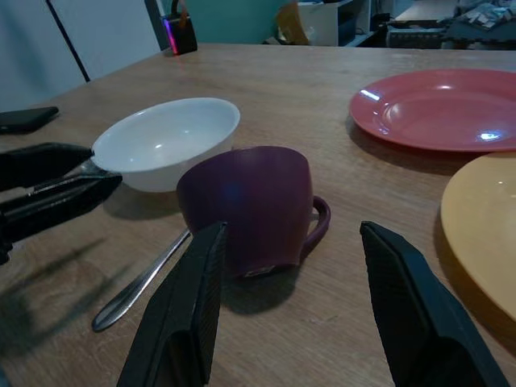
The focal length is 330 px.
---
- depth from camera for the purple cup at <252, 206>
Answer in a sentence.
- The image puts the purple cup at <252, 206> at a depth of 186 millimetres.
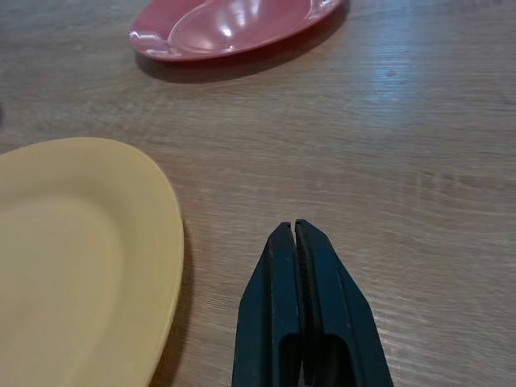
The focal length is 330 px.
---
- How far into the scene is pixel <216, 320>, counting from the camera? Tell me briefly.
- Pixel <216, 320> sits 126 millimetres from the camera.
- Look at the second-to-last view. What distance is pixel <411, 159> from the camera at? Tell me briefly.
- The camera depth at pixel <411, 159> is 305 millimetres.
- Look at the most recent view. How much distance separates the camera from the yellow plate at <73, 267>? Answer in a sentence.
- Measured from the camera, the yellow plate at <73, 267> is 150 millimetres away.
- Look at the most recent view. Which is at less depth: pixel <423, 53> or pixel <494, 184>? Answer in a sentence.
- Comparing pixel <423, 53> with pixel <494, 184>, the nearer to the camera is pixel <494, 184>.
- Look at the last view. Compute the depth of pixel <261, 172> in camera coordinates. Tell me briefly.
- Pixel <261, 172> appears at a camera distance of 170 millimetres.
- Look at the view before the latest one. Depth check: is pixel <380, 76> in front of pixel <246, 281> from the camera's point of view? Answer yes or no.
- No.
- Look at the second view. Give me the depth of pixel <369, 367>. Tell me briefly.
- Pixel <369, 367> lies at roughly 62 millimetres from the camera.
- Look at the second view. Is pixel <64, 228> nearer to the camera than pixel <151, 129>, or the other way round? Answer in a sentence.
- In the depth comparison of pixel <151, 129> and pixel <64, 228>, the closer one is pixel <64, 228>.
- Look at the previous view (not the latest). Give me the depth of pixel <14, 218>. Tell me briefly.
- Pixel <14, 218> is at a depth of 165 millimetres.
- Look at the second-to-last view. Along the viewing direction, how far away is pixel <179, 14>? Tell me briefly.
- From the lens, pixel <179, 14> is about 802 millimetres away.
